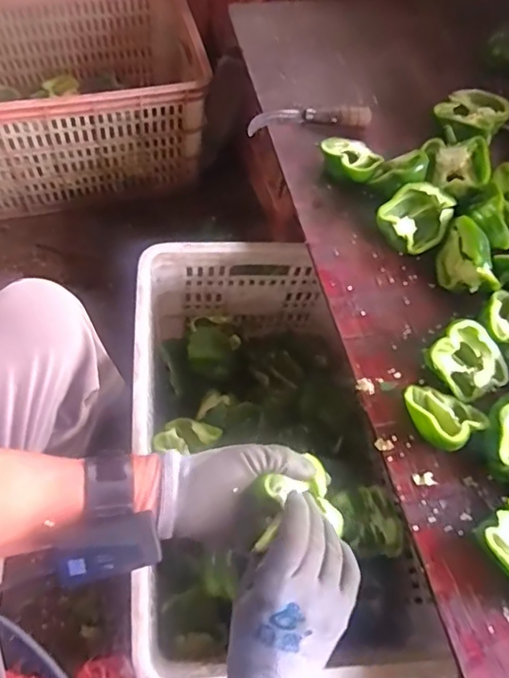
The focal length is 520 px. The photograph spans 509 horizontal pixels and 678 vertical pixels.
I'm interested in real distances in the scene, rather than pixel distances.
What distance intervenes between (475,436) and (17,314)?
1.595 ft

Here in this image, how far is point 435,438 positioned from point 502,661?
19.7cm

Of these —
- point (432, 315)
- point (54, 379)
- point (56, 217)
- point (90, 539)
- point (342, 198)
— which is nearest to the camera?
point (90, 539)

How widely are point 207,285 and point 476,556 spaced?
20.30 inches

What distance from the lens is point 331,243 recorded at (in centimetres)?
70.7

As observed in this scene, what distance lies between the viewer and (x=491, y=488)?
0.583 m

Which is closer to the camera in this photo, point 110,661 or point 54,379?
point 54,379

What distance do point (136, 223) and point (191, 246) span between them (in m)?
0.511

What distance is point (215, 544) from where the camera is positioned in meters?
0.723

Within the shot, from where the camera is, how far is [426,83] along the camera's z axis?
36.55 inches

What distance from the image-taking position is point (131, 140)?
1.067 m

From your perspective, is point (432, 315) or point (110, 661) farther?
point (432, 315)

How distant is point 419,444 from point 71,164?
0.921 metres

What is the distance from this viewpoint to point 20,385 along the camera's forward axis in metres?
0.450

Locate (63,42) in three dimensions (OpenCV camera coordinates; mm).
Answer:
(-548, -851, 1395)

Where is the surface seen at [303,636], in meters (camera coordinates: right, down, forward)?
(0.033, 0.206, 0.393)

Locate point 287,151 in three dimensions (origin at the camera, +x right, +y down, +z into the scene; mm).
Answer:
(50, -285, 773)

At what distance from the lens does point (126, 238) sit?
1180 mm

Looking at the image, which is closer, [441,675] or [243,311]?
[441,675]

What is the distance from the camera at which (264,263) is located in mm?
800

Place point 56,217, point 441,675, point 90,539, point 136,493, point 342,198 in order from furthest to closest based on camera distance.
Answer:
point 56,217, point 342,198, point 441,675, point 136,493, point 90,539

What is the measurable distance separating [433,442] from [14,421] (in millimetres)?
412

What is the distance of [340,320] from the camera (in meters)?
0.647
